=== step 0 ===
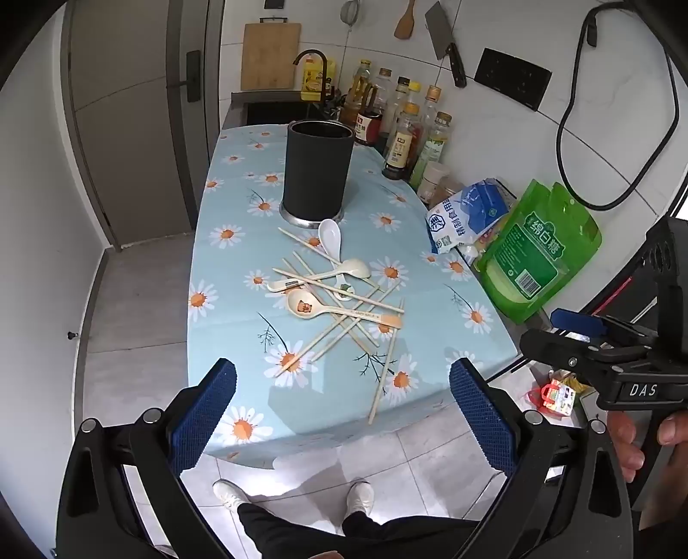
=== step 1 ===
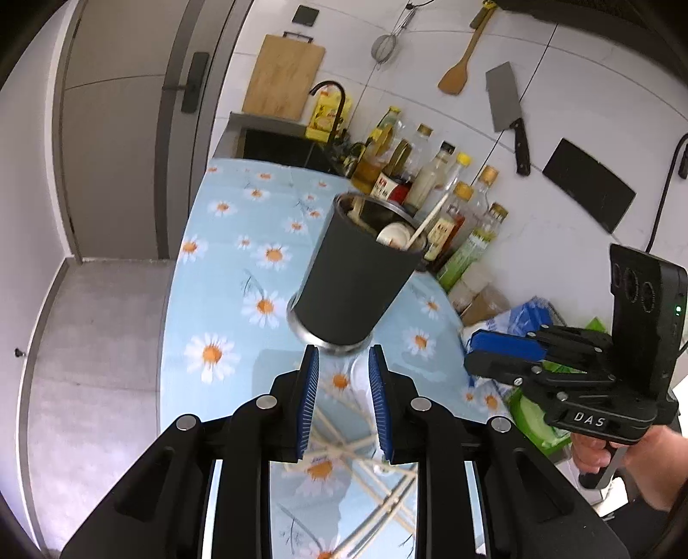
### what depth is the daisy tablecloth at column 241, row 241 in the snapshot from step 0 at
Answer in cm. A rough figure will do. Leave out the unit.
41

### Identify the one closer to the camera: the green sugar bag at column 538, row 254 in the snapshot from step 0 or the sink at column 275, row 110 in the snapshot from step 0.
green sugar bag

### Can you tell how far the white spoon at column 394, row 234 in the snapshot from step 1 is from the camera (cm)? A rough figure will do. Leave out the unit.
30

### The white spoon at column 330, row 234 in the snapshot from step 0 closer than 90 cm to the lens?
Yes

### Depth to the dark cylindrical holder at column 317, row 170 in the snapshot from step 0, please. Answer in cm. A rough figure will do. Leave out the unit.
37

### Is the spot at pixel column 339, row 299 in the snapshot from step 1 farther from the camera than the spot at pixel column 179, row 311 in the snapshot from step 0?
No

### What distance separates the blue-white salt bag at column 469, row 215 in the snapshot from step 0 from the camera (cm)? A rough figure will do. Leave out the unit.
45

